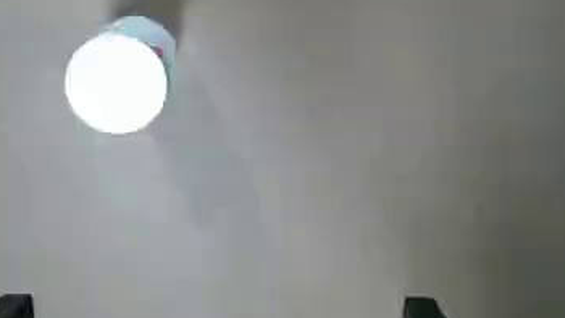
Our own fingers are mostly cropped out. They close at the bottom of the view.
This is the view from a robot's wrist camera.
The cap at (120,83) — how far ahead of the fingertips along the approach axis?
=> 21.7 cm
What left-right shift would put the TCP in line with the cap at (120,83)?
=> left 7.5 cm
